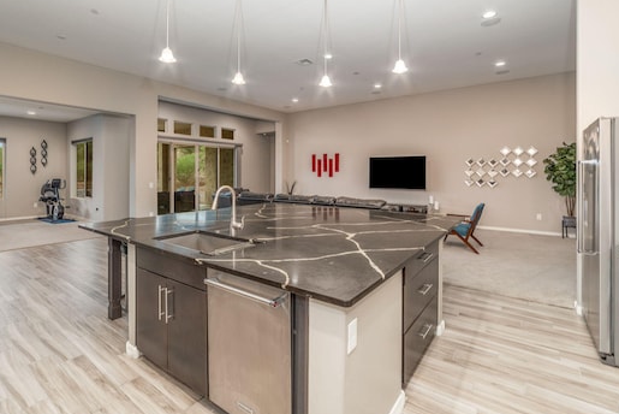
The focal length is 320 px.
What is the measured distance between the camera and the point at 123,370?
7.11 feet

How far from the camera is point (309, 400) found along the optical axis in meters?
1.38

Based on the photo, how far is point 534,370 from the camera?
2276 millimetres

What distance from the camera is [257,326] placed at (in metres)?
1.49

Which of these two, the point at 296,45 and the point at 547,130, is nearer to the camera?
the point at 296,45

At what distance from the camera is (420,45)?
4.91m

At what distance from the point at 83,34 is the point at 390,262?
528 centimetres

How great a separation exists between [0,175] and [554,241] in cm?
1327

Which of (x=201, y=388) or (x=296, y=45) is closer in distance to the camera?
(x=201, y=388)

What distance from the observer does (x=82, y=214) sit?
8.50 metres

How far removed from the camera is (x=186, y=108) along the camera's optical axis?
840 centimetres

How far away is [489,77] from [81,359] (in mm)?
7964

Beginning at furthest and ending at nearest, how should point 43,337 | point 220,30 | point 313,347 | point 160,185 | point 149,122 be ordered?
point 160,185
point 149,122
point 220,30
point 43,337
point 313,347

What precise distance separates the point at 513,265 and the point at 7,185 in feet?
38.6

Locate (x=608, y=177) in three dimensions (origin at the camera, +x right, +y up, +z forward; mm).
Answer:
(1965, 201, 2176)

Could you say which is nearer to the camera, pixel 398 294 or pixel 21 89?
pixel 398 294

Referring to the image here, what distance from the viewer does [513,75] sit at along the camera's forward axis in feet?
21.6

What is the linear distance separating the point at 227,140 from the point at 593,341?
9.00m

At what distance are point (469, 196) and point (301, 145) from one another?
5.00m

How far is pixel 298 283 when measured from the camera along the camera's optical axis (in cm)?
130

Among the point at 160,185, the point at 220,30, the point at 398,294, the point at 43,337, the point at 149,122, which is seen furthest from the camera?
the point at 160,185

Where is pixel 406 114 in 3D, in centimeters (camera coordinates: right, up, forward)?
(251, 241, 829)

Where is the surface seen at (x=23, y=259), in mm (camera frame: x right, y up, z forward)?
(-4297, -775, 4708)
